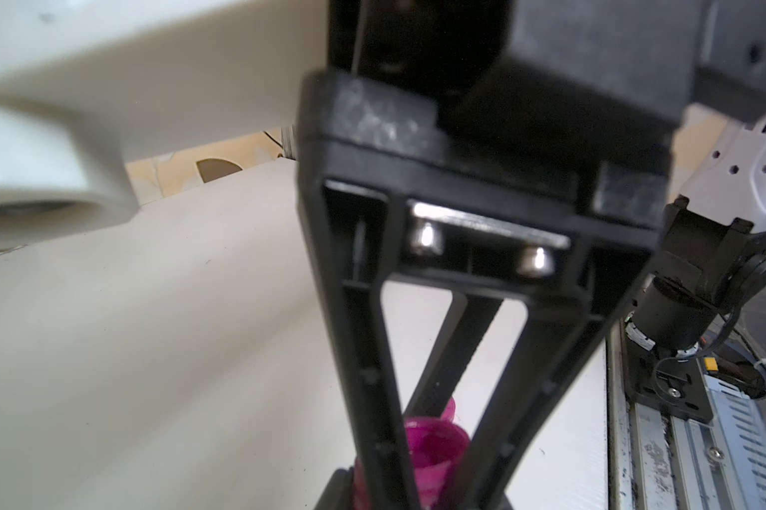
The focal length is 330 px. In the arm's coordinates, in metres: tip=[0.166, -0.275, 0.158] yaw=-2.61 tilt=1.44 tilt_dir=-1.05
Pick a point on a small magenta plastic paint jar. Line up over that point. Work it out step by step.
Small magenta plastic paint jar: pixel (437, 439)
Where the gripper would land: (414, 485)
Gap right in the picture ~ 0.006 m
Gap up in the picture ~ 0.004 m
Picture right, in the arm's axes = (cos(yaw), sin(yaw)) = (cos(-2.61), sin(-2.61)) = (-0.862, -0.507)
Picture up, in the arm's axes = (-sin(yaw), cos(yaw)) = (0.507, -0.862)
Move = gap right * picture right + gap up * picture up = 0.006 * (-0.862, -0.507) + 0.004 * (0.507, -0.862) = (-0.003, -0.006) m
New position = tip + move = (0.166, -0.275) + (-0.003, -0.006) = (0.163, -0.281) m
Distance to move = sqrt((-0.003)**2 + (-0.006)**2) = 0.007 m
Lined up before the move (within 0.02 m)? 0.007 < 0.02, so yes
